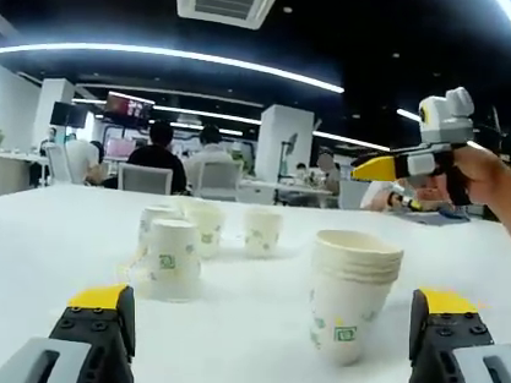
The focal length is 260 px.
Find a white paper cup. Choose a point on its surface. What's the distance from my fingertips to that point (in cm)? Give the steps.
Where the fingertips would meet: pixel (272, 275), depth ≈ 12.4 cm
White paper cup: pixel (261, 222), depth ≈ 43.2 cm
Forward = object depth - fingertip depth = 43.2 - 12.4 = 30.8 cm
Right of the fingertips ≈ -2.4 cm
Down from the fingertips ≈ 2.8 cm
Straight-line distance = sqrt(forward^2 + right^2 + down^2) = sqrt(30.8^2 + (-2.4)^2 + 2.8^2) = 31.0 cm
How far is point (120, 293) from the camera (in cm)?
8.9
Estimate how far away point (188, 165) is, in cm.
240.4
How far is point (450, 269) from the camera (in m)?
0.404
